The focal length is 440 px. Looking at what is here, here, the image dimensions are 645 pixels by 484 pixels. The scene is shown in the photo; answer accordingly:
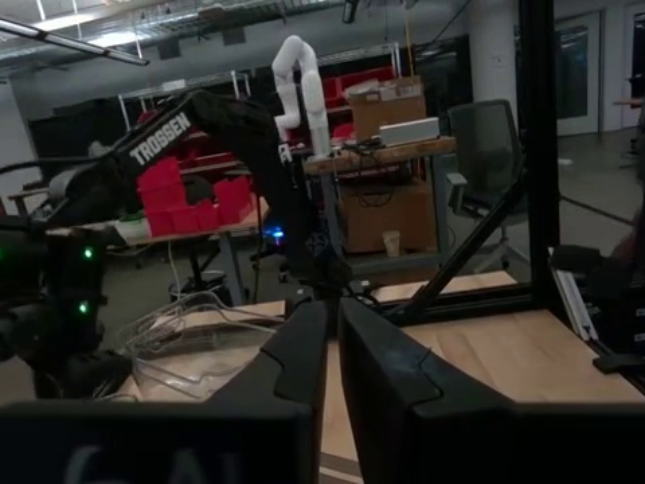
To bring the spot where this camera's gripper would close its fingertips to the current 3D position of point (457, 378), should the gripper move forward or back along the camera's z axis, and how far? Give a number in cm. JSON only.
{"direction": "back", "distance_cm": 4.2}

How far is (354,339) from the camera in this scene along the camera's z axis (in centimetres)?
8.9

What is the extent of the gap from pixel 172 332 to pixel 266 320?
19.4 centimetres

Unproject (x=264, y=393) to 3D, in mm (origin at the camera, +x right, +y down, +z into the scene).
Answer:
(-8, 21, 60)

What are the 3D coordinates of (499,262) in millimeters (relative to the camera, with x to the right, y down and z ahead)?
(1181, 140, 2975)

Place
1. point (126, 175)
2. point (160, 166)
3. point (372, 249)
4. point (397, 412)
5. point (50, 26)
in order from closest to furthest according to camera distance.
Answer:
point (397, 412) < point (126, 175) < point (160, 166) < point (372, 249) < point (50, 26)

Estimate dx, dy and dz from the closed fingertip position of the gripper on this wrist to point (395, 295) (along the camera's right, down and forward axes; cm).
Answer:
(14.0, 8.6, 76.8)

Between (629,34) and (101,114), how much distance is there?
5.866 metres

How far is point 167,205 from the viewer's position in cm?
217.0

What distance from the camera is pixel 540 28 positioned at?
0.611 m

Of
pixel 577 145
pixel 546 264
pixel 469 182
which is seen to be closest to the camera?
pixel 546 264

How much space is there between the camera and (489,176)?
9.681 feet

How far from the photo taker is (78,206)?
43.2 cm

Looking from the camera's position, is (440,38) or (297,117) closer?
(297,117)

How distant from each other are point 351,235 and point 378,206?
23.0cm

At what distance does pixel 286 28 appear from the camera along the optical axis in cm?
488.7

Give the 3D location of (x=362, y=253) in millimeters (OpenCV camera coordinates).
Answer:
(230, 68, 2598)

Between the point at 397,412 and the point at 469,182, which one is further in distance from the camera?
the point at 469,182

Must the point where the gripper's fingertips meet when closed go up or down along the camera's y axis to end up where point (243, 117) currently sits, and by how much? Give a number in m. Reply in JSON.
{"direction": "up", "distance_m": 0.189}

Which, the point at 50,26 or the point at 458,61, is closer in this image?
the point at 50,26

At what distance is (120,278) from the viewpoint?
405.7 centimetres

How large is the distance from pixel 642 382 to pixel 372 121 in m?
2.124

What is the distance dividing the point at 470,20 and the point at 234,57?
262.4 centimetres

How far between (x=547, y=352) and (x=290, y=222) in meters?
0.423

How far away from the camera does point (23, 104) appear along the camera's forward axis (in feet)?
15.707

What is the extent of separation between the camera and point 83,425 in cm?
3.4

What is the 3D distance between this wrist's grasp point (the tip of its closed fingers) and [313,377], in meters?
0.043
